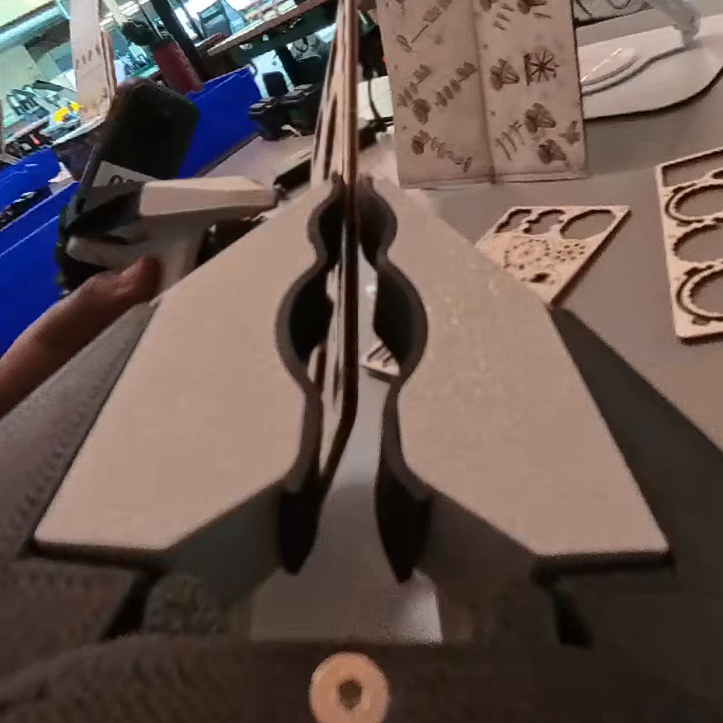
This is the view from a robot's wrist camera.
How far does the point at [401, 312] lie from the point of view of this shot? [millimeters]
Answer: Roughly 101mm from the viewpoint.
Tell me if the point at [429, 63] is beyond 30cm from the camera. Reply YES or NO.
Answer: YES
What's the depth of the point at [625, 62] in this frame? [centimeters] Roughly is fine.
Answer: Looks like 53cm.
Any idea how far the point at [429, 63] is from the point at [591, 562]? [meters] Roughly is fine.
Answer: approx 0.50m
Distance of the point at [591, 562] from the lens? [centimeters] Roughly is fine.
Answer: Estimated at 7cm.
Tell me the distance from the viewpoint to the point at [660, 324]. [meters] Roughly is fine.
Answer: Around 0.31m.
